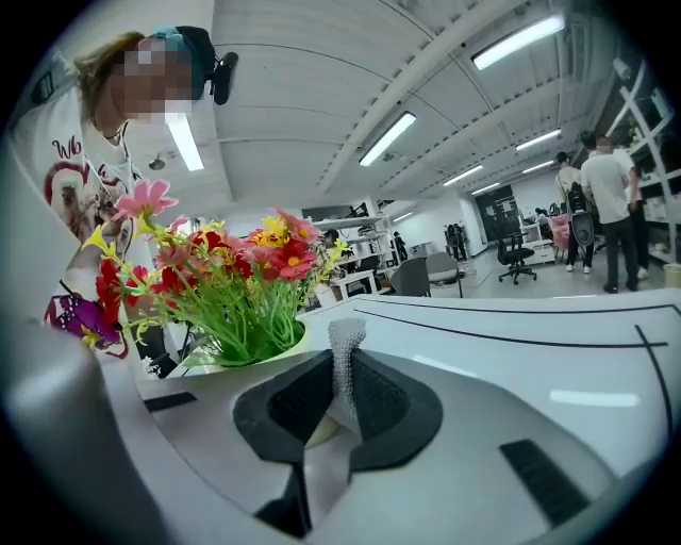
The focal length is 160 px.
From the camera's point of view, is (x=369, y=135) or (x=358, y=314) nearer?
(x=358, y=314)

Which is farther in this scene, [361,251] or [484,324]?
[361,251]

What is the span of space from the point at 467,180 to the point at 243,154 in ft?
19.96

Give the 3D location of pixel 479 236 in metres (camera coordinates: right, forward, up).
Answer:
(4.524, 4.320, 1.126)

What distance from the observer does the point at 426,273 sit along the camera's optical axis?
1605mm

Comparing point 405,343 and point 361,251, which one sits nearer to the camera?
point 405,343

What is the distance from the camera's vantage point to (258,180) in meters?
2.68

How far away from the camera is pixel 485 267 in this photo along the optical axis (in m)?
3.12

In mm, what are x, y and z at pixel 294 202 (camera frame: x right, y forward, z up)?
(-1229, 3787, 1721)

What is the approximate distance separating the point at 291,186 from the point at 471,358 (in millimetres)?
3972

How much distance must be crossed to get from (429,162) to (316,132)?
9.113ft

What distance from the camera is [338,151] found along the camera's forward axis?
2517mm

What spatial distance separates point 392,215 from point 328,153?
9.133 ft

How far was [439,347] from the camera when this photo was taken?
178mm

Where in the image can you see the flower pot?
(285, 343)

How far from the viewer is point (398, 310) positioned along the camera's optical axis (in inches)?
14.13

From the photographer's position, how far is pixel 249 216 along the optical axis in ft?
15.02

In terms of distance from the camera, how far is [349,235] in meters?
4.22
